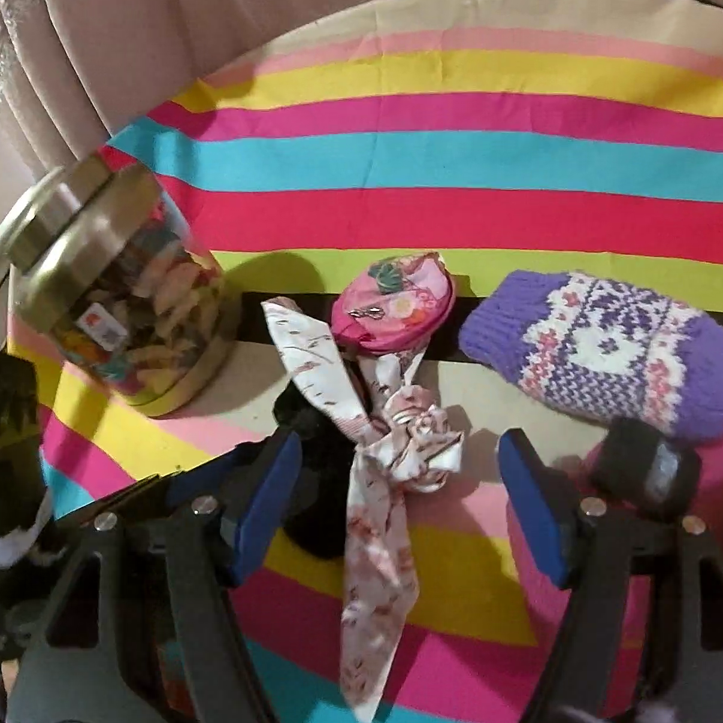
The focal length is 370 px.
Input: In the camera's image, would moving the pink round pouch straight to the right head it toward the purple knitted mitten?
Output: yes
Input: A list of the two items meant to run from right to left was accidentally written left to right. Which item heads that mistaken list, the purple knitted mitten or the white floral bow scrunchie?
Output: the white floral bow scrunchie
